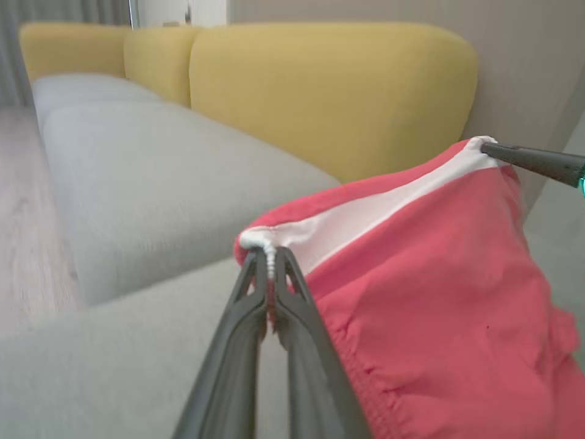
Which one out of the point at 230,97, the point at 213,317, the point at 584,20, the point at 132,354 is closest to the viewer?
the point at 132,354

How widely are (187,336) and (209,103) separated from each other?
121.8cm

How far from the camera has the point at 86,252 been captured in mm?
448

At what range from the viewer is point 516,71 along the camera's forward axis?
741 millimetres

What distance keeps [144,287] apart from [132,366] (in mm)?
243

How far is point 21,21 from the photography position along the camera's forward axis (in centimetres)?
228.3

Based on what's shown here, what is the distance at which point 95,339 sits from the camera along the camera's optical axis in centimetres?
23.3

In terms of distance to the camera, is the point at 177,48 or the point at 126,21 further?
the point at 126,21

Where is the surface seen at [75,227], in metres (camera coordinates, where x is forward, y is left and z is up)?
(0.489, 0.380, -0.014)

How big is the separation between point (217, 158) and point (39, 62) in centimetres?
217.3

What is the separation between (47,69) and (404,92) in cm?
245.4

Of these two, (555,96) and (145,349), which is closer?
(145,349)

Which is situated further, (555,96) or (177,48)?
(177,48)

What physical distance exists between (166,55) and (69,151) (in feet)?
3.45

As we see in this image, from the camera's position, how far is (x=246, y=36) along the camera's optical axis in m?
1.03

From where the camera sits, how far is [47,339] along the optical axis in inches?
9.09

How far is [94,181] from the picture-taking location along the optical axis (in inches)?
21.98

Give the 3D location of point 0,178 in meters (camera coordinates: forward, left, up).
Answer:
(1.249, 1.351, 0.192)

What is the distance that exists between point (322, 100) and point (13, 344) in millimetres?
773

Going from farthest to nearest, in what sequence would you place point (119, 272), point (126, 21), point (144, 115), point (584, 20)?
1. point (126, 21)
2. point (144, 115)
3. point (584, 20)
4. point (119, 272)

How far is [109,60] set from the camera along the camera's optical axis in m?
2.11

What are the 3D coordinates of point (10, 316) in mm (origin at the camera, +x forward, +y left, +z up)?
(666, 709, -243)

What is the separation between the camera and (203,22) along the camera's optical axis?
1774mm
